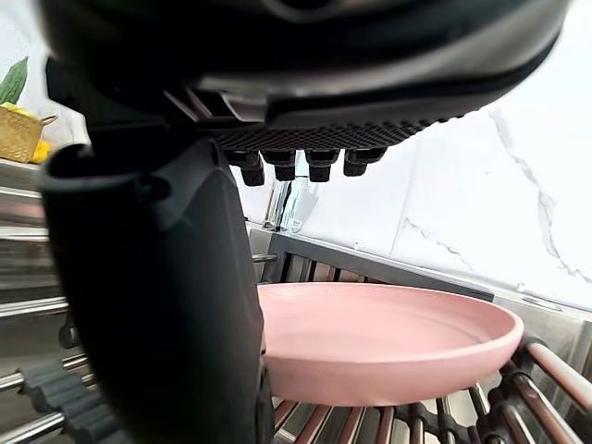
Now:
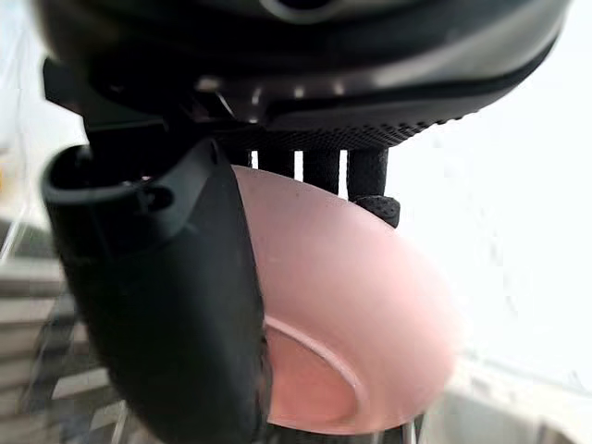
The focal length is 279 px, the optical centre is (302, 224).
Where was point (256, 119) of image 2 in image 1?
on the gripper
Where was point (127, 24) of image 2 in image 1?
on the gripper
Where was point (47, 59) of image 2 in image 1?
on the gripper
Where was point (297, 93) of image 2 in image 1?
on the gripper
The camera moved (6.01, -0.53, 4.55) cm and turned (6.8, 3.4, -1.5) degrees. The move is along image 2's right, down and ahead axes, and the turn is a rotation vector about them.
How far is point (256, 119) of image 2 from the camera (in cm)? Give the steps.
Match in image 1: it moves with the camera, so can't triangulate
Estimated depth: about 6.0 cm
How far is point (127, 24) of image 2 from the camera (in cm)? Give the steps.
Match in image 1: it moves with the camera, so can't triangulate
Estimated depth: about 4.1 cm
